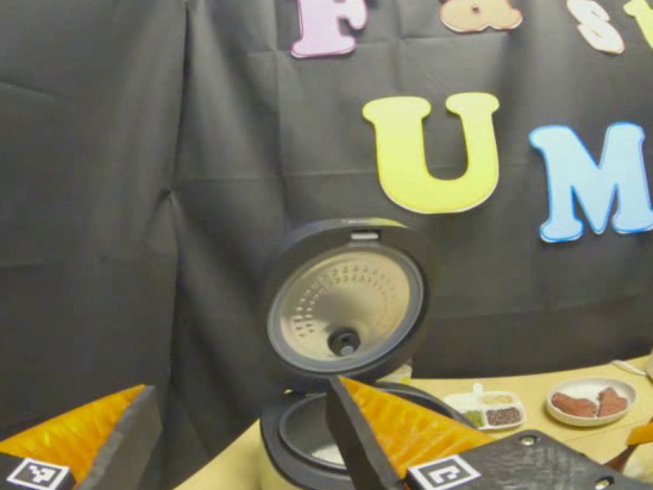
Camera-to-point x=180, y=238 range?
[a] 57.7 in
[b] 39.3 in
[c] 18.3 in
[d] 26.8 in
b
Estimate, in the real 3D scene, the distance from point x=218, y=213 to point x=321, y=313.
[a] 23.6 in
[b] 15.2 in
a
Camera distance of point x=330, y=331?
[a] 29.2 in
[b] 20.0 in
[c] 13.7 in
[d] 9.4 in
b
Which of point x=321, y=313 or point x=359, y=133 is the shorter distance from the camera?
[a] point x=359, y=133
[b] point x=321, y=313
b
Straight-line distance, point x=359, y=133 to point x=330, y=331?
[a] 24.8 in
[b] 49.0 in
a
